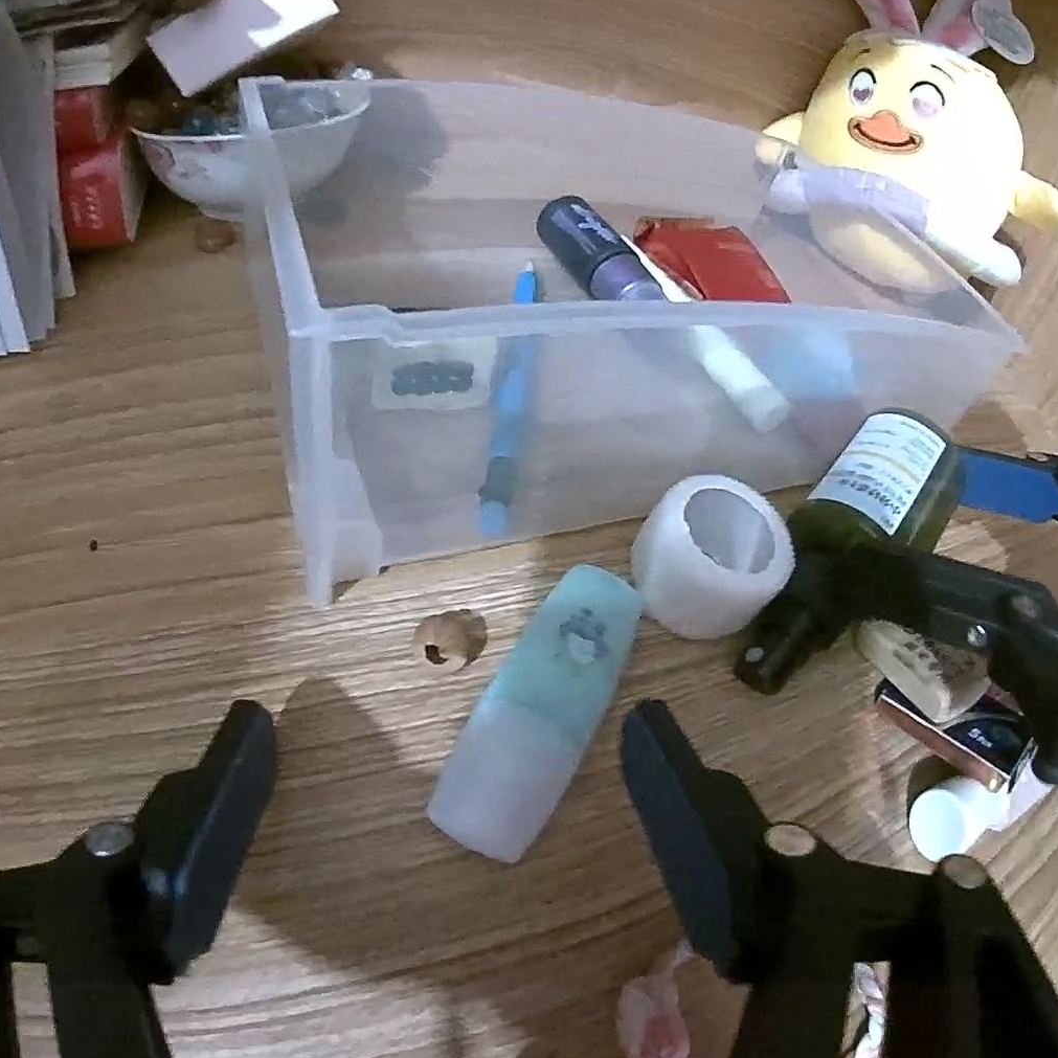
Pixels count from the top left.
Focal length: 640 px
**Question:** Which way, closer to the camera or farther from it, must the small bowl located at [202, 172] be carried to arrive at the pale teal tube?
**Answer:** closer

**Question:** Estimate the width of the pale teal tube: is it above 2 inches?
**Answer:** no

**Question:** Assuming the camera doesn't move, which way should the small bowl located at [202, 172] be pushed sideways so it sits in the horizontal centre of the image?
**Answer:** right

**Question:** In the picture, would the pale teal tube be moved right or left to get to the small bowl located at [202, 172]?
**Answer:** left

